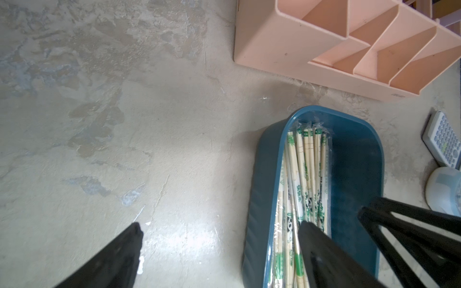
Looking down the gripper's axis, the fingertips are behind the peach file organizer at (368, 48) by 0.165m.
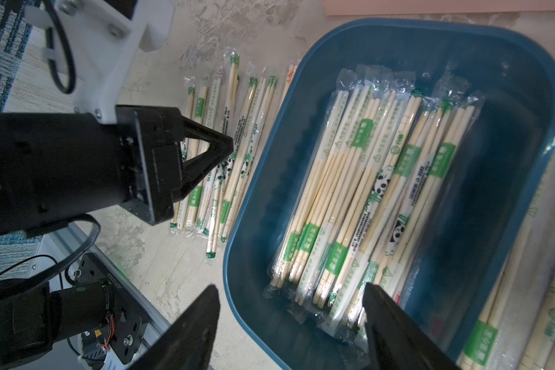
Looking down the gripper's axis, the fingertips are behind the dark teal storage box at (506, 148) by 0.076m.
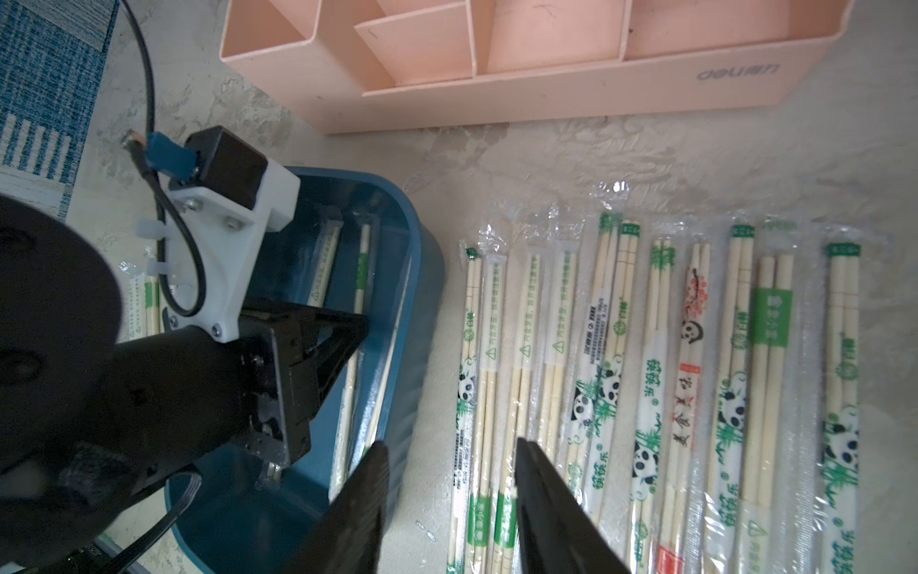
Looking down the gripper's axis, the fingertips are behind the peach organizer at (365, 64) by 0.196m.
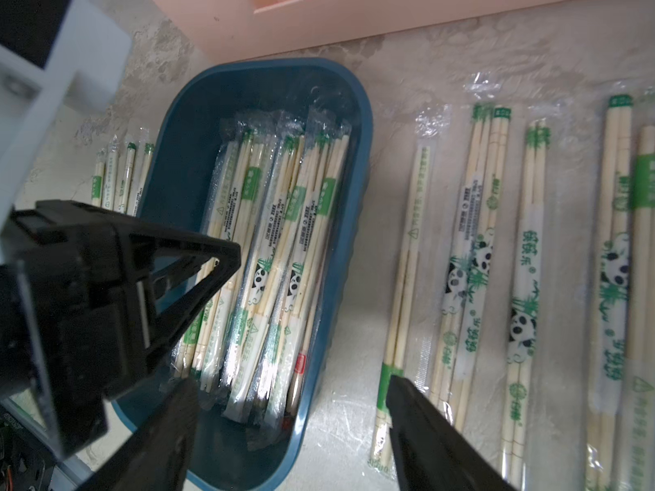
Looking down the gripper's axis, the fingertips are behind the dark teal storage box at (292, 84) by 0.154m.
